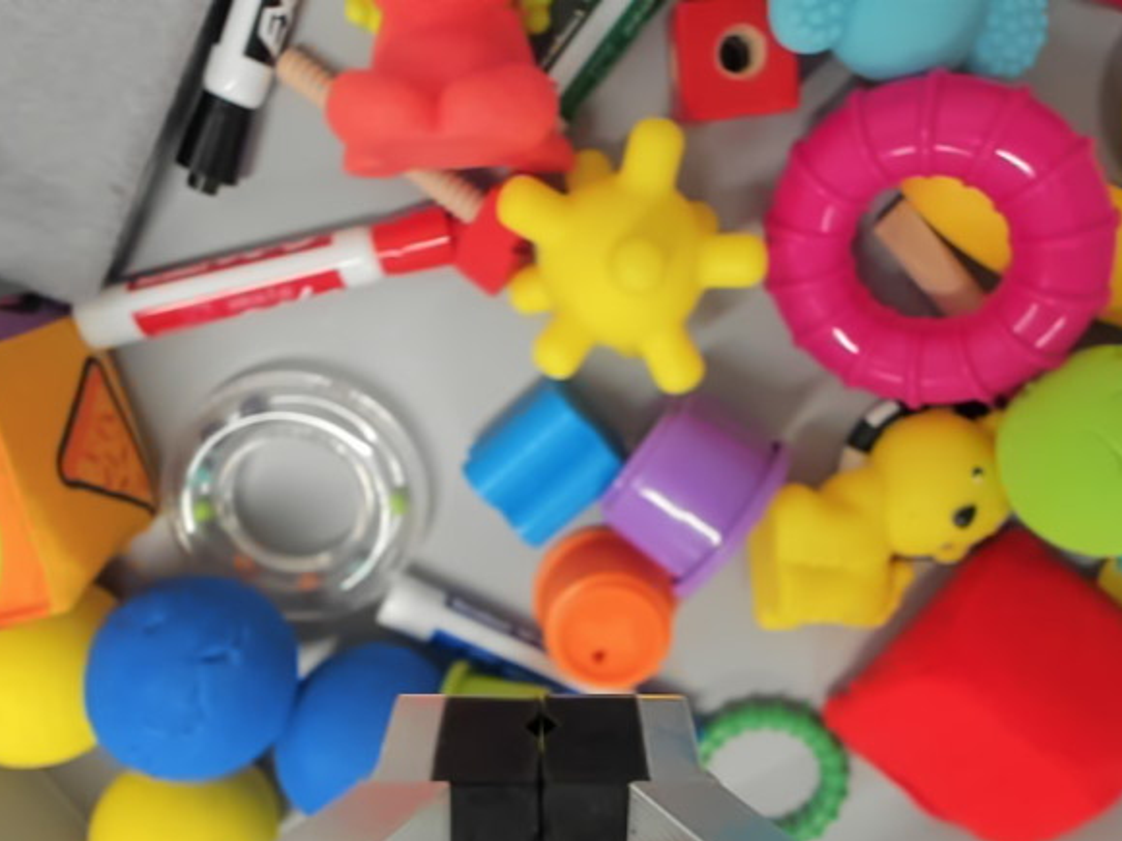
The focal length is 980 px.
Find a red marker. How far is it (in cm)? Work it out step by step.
Pixel: (262, 279)
Endpoints: (76, 324), (451, 231)
Size in pixels = √((451 − 76)² + (324 − 231)²) = 386 px
Real size ≈ 11.8 cm
Depth = focal length × real size ÷ size in pixels = 980 × 11.8 ÷ 386 = 30.0 cm
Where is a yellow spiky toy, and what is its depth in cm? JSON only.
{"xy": [631, 252], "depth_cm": 25.6}
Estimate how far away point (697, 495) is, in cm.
28.2
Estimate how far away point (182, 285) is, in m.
0.29
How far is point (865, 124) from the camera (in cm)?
25.9
